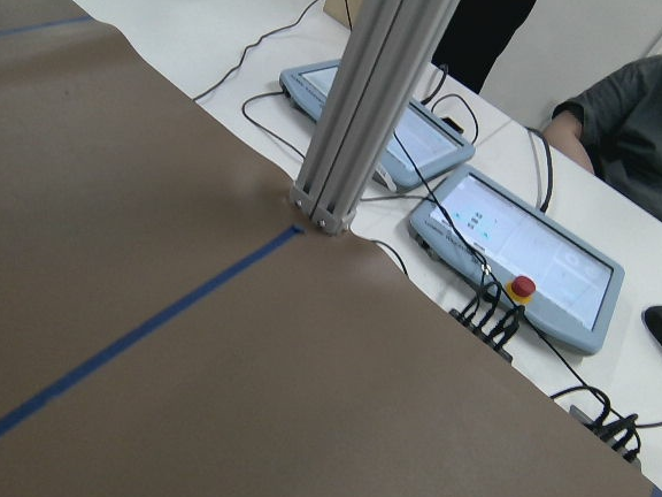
What's the depth to pixel column 231, row 444?
Options: 1230 mm | 374 mm | 678 mm
Answer: 374 mm
depth of pixel column 179, row 10
Options: 964 mm | 479 mm
Answer: 964 mm
whether pixel column 53, row 292 is farther from the viewer than pixel column 660, row 134
Options: No | Yes
Answer: No
Please tell me the depth of pixel column 617, row 204 as seen from the camera.
Options: 1017 mm | 418 mm | 652 mm | 268 mm
Answer: 1017 mm
the camera and pixel column 161, row 28 less than 2000 mm apart?
Options: No | Yes
Answer: Yes
how far between pixel column 125, row 365 and pixel column 231, row 444
Options: 174 mm | 97 mm | 54 mm
Answer: 97 mm
How far is pixel column 53, row 292 away from pixel column 179, row 10?
Options: 310 mm | 475 mm | 727 mm
Answer: 727 mm
